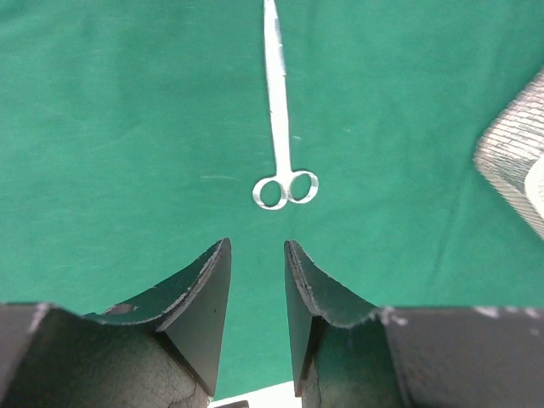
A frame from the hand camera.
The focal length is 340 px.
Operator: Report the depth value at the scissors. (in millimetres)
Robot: 283
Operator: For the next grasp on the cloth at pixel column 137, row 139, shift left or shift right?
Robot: left
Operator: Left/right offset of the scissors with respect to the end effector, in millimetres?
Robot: right 16
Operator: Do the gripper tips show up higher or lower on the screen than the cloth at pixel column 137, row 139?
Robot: lower
